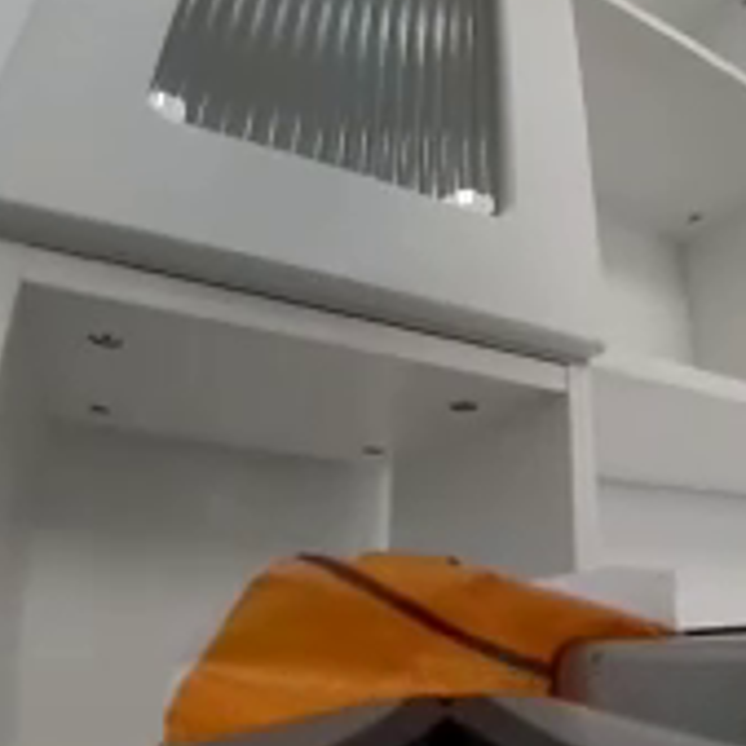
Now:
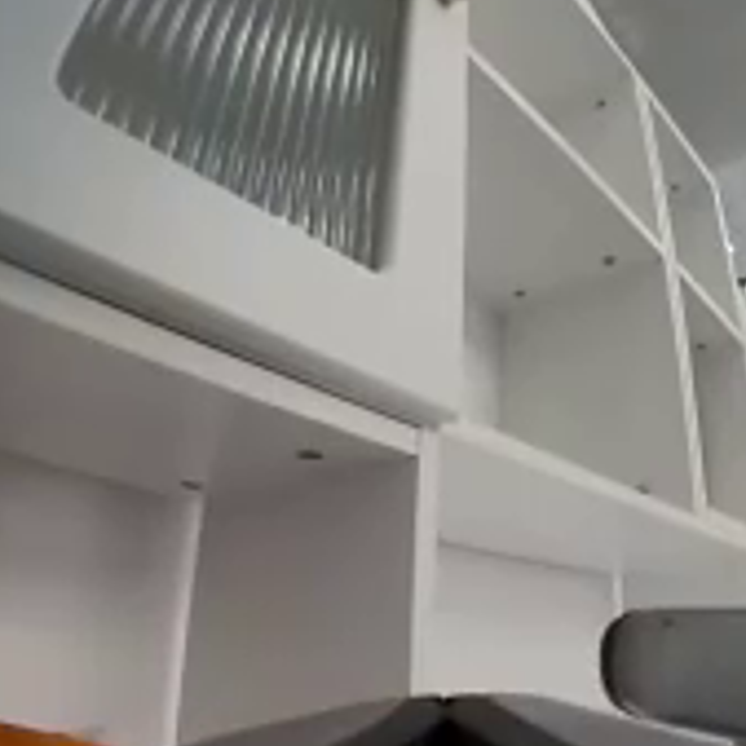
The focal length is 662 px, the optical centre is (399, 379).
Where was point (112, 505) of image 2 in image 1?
[305, 478]
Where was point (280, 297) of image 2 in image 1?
[402, 257]
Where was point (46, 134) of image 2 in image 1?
[154, 148]
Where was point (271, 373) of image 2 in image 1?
[403, 330]
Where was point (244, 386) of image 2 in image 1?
[377, 346]
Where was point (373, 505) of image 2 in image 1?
[535, 448]
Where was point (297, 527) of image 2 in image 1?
[468, 481]
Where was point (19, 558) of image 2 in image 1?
[221, 537]
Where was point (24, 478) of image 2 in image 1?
[218, 465]
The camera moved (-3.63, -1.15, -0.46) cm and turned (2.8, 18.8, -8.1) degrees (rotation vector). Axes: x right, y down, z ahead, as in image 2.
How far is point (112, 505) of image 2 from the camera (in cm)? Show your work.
Same point in image 1: (305, 478)
Lens distortion: too large to triangulate
Depth ≈ 44.3 cm
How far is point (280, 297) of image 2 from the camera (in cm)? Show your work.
Same point in image 1: (402, 257)
Lens distortion: small
Corrected for the turn = (402, 257) rotated by (-2.8, -18.8, 8.1) degrees = (195, 271)
Disparity in x = 195 - 280 = -85 px
Pixels from centre = 195 - 399 = -204 px
Depth = (focal length × move right - pixels from centre × move ahead) / disparity = (662 × (-3.63) - (-204) × (-0.46)) / (-85) = (-2403.06 - 93.84) / (-85) = -2496.9 / (-85) = 29.4 cm
